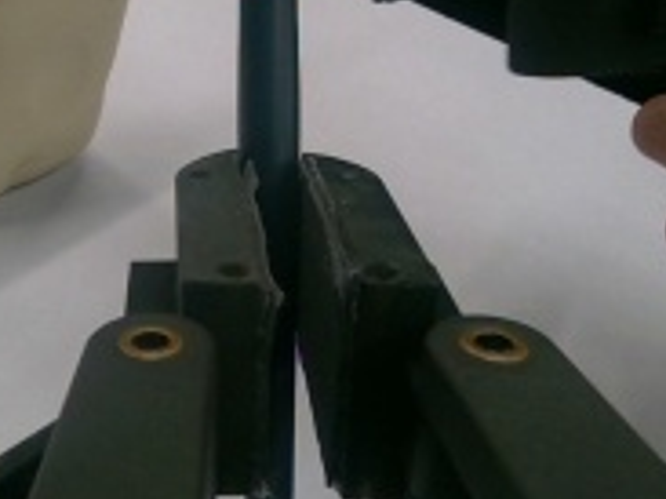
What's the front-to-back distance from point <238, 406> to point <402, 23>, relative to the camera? 43.1 centimeters
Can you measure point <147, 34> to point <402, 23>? 18.7 centimeters
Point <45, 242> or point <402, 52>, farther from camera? point <402, 52>
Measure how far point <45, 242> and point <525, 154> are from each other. 26.1 centimeters
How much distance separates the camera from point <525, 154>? 41.9 centimeters
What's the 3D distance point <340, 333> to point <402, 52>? 41.4 centimeters
